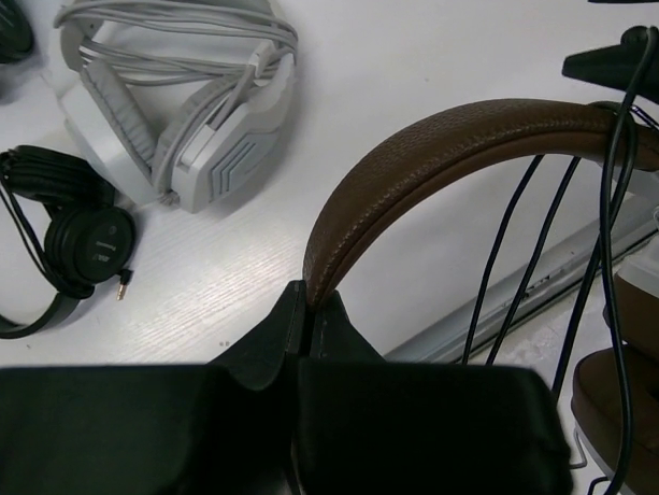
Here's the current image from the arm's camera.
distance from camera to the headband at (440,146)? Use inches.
roughly 4.4 inches
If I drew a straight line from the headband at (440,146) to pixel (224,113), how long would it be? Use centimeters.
roughly 21.9 centimeters
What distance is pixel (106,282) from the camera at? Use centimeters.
roughly 37.8 centimeters
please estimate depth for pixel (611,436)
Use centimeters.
roughly 15.4 centimeters
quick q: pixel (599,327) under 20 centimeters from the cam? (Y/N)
N
